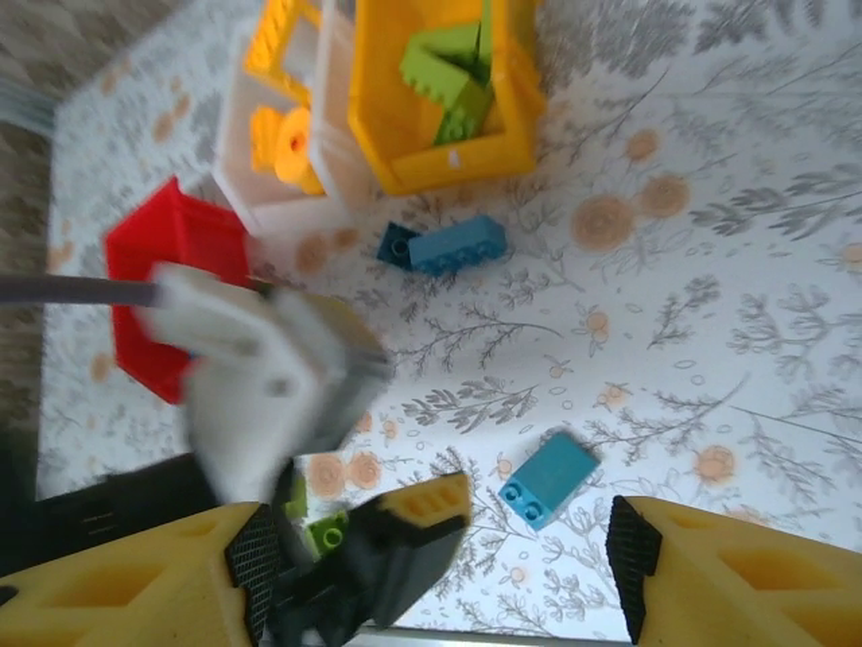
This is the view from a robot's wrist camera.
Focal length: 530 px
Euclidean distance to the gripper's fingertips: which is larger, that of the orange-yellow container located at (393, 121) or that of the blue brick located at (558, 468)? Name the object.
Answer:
orange-yellow container
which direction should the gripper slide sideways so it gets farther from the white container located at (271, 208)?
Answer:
right
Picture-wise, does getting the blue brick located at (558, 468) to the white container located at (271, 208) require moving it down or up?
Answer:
up
